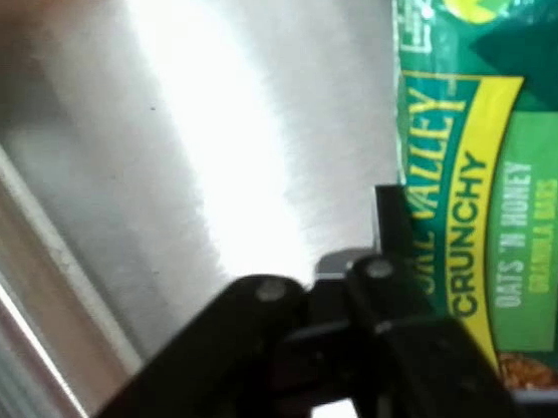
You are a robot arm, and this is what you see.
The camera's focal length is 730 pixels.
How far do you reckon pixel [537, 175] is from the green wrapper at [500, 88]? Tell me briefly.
Best guess: 2.0cm.
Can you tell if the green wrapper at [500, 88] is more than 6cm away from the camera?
Yes.
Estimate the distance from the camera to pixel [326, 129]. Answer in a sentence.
I'd say 23.8cm.
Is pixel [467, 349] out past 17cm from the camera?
No.
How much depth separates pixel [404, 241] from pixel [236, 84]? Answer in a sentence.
Pixel [236, 84] is 9.8cm farther back.
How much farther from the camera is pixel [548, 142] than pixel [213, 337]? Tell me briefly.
Estimated 2.6cm.
